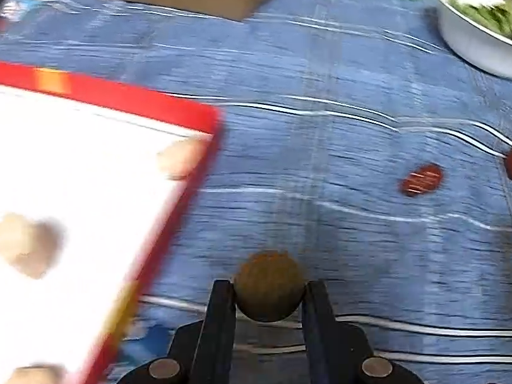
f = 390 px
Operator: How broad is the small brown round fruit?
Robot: I'd estimate 0.9 inches.
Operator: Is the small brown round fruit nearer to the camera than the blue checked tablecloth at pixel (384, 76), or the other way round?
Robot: Going with the small brown round fruit.
